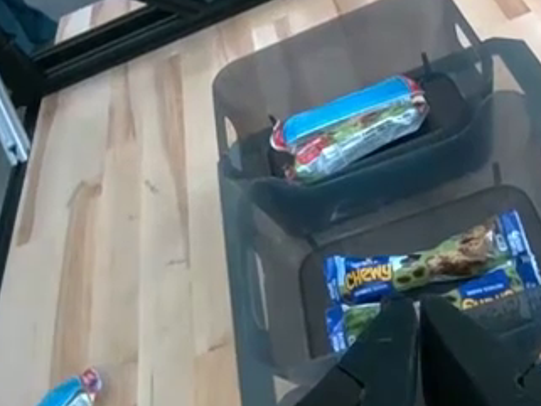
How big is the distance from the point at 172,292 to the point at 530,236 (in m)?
0.27

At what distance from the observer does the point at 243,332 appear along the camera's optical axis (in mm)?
396

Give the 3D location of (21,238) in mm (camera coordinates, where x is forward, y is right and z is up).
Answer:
(575, -233, -35)

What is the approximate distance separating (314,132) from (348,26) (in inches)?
3.49

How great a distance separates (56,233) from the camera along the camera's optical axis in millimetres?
557

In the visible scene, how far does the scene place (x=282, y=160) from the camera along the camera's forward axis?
45.4 cm

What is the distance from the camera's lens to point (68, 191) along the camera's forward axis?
1.943 feet

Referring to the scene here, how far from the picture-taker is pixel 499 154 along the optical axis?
0.37 metres

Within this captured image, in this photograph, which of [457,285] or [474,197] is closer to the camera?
[457,285]

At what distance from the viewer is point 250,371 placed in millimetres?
376

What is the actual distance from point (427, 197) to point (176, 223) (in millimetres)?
221

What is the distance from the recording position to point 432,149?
14.29 inches

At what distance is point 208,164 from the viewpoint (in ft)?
1.74

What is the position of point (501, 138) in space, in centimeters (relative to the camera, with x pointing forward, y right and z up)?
(35.7, 15.7, 4.4)

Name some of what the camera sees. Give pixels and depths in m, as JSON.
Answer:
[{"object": "light blue bar", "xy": [351, 123], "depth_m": 0.438}]

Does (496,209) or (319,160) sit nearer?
(496,209)

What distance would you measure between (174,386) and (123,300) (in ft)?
0.33

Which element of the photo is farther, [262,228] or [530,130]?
[262,228]
